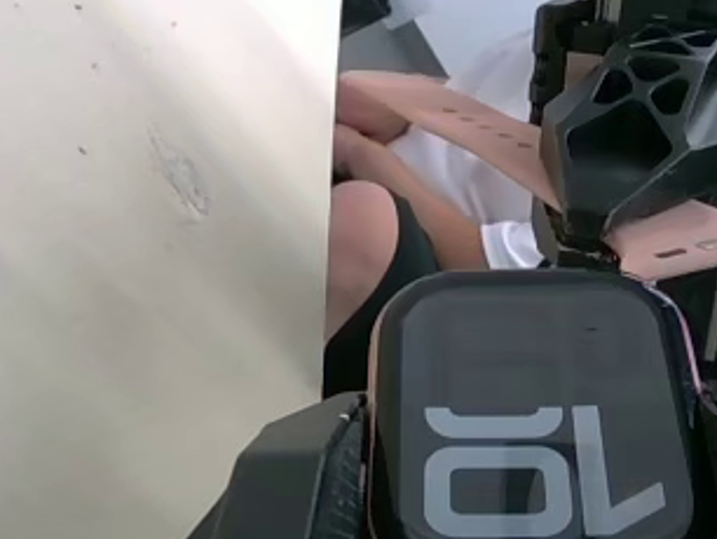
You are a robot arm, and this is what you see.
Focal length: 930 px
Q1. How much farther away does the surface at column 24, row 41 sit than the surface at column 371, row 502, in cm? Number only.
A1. 13.2

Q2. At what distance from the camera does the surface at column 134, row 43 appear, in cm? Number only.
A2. 26.4

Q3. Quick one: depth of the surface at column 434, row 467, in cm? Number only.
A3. 8.9

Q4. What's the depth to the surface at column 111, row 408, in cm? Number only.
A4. 18.2

